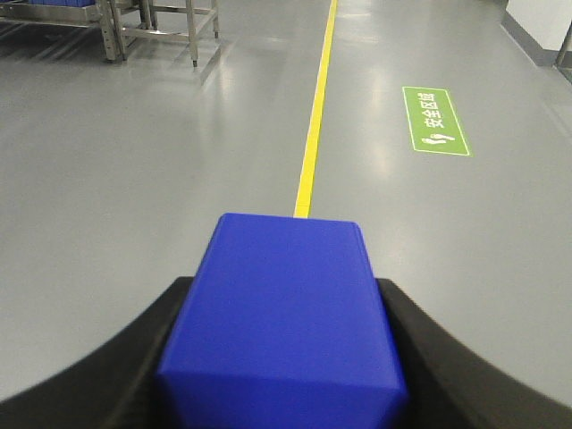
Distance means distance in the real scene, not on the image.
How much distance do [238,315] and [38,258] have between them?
1597mm

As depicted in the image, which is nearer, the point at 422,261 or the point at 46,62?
the point at 422,261

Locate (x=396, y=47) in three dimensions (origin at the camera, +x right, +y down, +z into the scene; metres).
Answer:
(0.816, -1.110, 3.241)

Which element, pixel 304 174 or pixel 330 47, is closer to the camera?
pixel 304 174

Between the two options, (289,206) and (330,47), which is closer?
(289,206)

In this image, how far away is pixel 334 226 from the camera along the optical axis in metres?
0.13

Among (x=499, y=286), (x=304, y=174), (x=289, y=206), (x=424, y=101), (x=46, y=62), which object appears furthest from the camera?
(x=46, y=62)

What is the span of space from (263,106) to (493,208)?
126.3 centimetres

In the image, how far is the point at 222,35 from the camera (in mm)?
3290

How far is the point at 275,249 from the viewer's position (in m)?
0.12

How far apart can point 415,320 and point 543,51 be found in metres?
3.54

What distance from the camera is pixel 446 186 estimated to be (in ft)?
6.22

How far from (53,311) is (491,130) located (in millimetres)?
2122

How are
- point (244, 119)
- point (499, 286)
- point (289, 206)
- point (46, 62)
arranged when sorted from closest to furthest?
point (499, 286) < point (289, 206) < point (244, 119) < point (46, 62)

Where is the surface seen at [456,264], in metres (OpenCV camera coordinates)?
(0.590, 0.225, 1.526)

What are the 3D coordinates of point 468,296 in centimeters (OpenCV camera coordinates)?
(58.7, 30.9, 141.8)

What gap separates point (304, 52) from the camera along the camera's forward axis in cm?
309.5

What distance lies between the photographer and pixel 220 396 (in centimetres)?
8.0

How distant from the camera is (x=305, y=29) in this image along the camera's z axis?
3.50 m

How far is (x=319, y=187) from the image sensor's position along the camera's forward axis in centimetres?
184.8

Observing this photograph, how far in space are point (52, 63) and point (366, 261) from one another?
3135 millimetres

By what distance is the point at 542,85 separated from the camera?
9.209ft

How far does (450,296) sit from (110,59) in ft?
7.97
